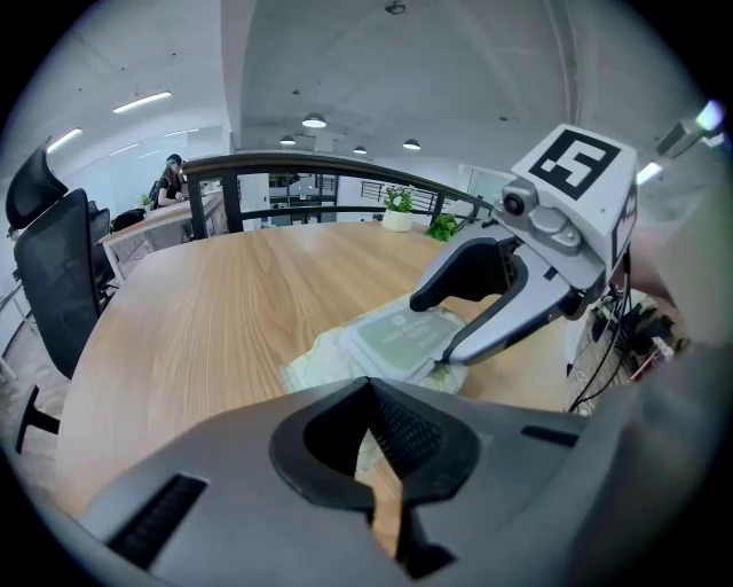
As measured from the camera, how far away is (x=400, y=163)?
5.106m

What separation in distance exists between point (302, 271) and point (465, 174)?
21.107 ft

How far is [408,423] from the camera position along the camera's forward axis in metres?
0.063

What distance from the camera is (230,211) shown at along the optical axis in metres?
0.551

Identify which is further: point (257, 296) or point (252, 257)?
point (252, 257)

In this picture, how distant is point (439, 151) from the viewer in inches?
170.54

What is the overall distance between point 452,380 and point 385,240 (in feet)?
1.598

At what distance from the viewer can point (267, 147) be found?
13.376 ft

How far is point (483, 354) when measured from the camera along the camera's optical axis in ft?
0.269

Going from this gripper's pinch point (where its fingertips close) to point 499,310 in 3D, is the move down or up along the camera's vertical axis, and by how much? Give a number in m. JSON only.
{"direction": "up", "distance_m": 0.044}

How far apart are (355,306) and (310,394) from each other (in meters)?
0.181

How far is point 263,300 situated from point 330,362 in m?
0.174

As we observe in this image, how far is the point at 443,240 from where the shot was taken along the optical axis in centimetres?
65.8

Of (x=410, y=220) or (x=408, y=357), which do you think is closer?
(x=408, y=357)

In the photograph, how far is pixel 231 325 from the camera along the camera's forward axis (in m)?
0.189

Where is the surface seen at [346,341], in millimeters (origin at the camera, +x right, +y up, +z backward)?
(-15, -37, -128)

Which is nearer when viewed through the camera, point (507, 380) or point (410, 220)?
point (507, 380)

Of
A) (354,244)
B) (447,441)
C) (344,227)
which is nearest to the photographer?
(447,441)

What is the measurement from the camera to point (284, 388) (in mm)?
142

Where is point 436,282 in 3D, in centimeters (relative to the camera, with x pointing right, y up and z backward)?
(6.5, 0.9, -15.1)

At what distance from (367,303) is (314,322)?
8.6cm

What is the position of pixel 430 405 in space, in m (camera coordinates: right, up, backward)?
(0.027, -0.048, -0.064)

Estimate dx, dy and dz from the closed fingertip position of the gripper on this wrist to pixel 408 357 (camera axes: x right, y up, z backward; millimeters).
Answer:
(22, 8, -5)

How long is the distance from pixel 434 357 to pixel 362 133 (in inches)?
292.54

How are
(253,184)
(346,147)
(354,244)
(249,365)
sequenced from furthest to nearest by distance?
(346,147)
(253,184)
(354,244)
(249,365)

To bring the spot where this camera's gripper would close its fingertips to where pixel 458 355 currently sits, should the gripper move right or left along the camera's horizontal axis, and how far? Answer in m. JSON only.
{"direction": "right", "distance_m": 0.045}

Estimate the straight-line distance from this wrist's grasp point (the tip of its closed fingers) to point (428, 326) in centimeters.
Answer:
6.1
